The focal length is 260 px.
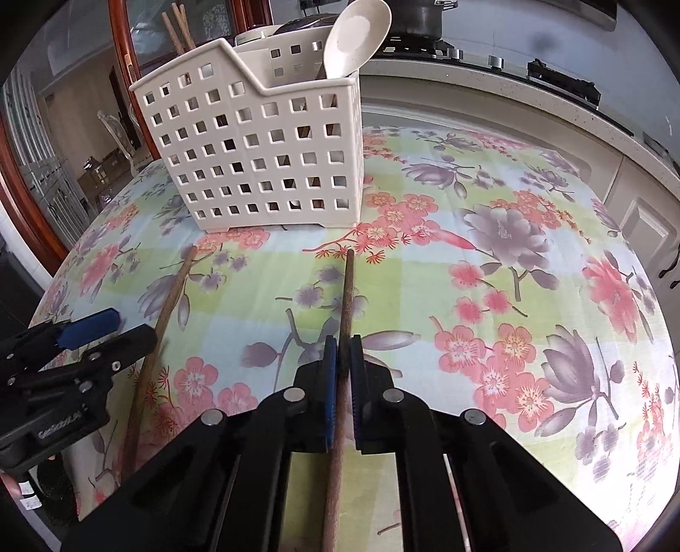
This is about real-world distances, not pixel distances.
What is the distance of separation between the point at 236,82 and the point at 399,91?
0.519 metres

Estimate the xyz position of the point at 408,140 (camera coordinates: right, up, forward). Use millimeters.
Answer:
(87, 182, 298)

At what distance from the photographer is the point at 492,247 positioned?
16.9cm

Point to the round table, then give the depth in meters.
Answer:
(531, 237), 0.173 meters

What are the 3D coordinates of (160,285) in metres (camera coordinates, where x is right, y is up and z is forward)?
(-0.150, -0.004, 0.179)

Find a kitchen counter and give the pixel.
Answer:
[510,80]

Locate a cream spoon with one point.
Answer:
(355, 36)

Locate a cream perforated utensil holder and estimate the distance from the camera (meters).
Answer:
(264, 156), 0.148 meters

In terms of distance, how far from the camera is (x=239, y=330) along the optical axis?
14.7 cm

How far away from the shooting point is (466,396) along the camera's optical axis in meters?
0.110

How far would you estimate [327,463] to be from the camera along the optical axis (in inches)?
3.86

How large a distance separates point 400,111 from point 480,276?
0.539 meters

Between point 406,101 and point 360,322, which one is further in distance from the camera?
point 406,101

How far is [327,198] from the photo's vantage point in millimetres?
172

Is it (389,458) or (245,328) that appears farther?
(245,328)

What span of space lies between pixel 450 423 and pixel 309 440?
0.042 metres

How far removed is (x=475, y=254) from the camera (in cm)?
16.7

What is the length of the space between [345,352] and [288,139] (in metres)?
0.125

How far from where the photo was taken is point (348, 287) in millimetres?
156

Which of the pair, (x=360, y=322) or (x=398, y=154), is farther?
(x=398, y=154)

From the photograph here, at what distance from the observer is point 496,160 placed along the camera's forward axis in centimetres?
25.9
